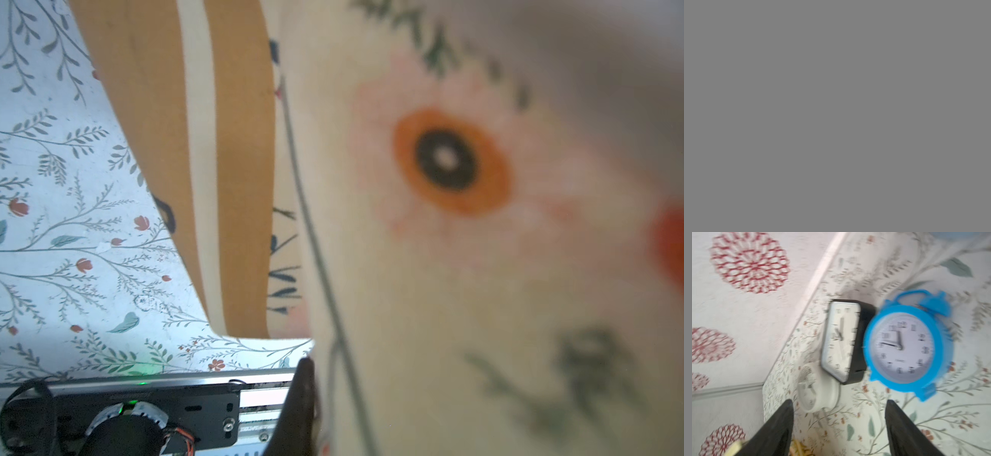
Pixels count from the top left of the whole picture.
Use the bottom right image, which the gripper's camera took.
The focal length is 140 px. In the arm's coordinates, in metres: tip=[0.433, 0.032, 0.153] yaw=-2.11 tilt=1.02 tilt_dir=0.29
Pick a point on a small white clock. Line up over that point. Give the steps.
Small white clock: pixel (814, 392)
Where the gripper would land: (910, 386)
Error right in the image: about -0.212 m
Error up in the image: about -0.047 m
Image right, in the arm's axes = (cos(yaw), sin(yaw)) = (cos(-2.11), sin(-2.11)) = (-0.513, -0.858)
Image up, in the arm's axes = (-sin(yaw), cos(yaw)) = (0.858, -0.513)
Move = error right * image right + error up * image up = -0.212 * (-0.513, -0.858) + (-0.047) * (0.858, -0.513) = (0.068, 0.206) m
Goal = tip + move = (0.433, 0.032) + (0.068, 0.206) = (0.501, 0.238) m
Distance to move = sqrt(0.068^2 + 0.206^2) = 0.217 m
Lined up to begin with (within 0.02 m)? 0.217 >= 0.02, so no
